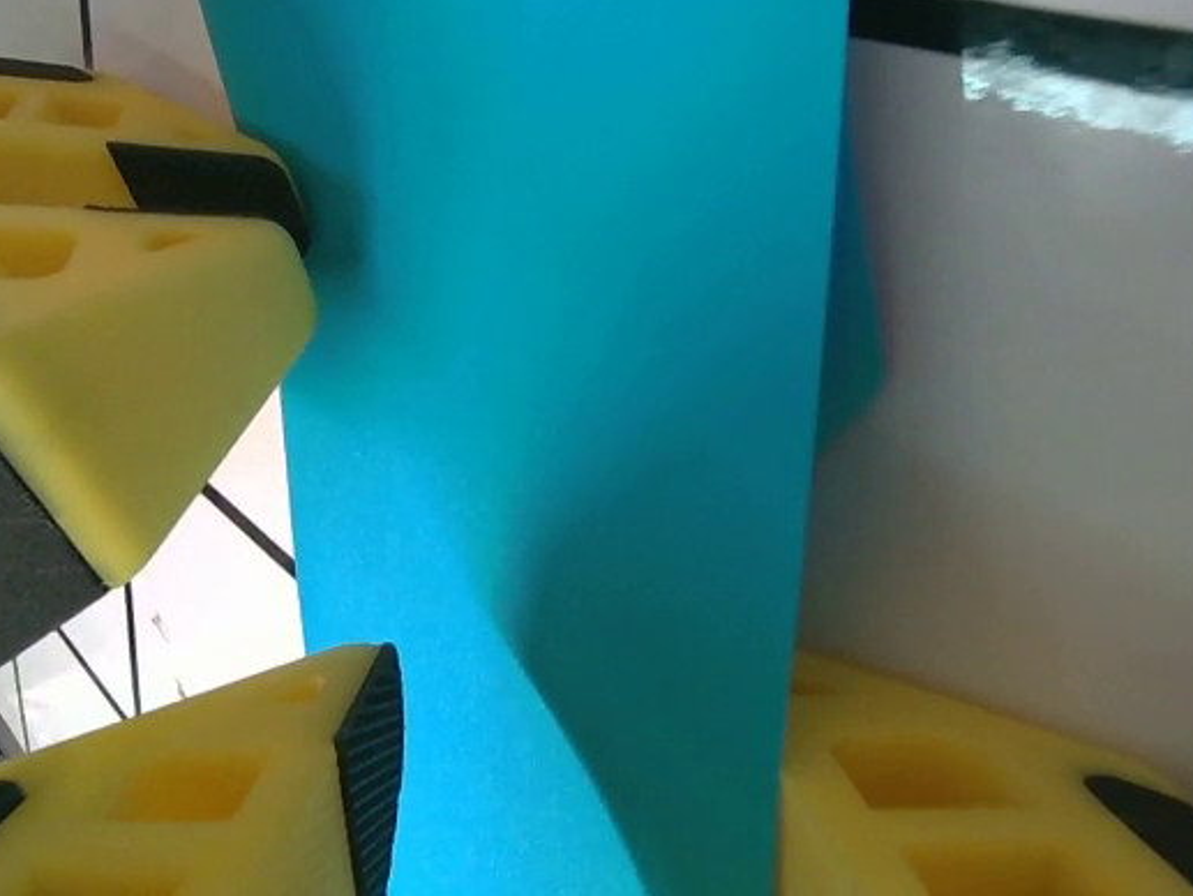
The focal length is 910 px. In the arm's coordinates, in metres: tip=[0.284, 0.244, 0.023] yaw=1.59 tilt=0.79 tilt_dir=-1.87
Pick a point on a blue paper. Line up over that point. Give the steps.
Blue paper: at (529, 28)
Going straight down, the gripper lands at: (571, 671)
Offset right in the image ≈ -0.006 m
Offset up in the image ≈ 0.065 m
Image right, in the arm's axes = (cos(yaw), sin(yaw)) = (cos(1.59), sin(1.59)) = (-0.019, 1.000)
Image up, in the arm's axes = (-sin(yaw), cos(yaw)) = (-1.000, -0.019)
Move = offset right * image right + offset up * image up = -0.006 * (-0.019, 1.000) + 0.065 * (-1.000, -0.019) = (-0.065, -0.007) m
New position = tip + move = (0.284, 0.244) + (-0.065, -0.007) = (0.219, 0.237) m
Length of the move = sqrt((-0.065)^2 + (-0.007)^2) = 0.065 m
Already lined up (within 0.02 m)? 0.065 >= 0.02, so no
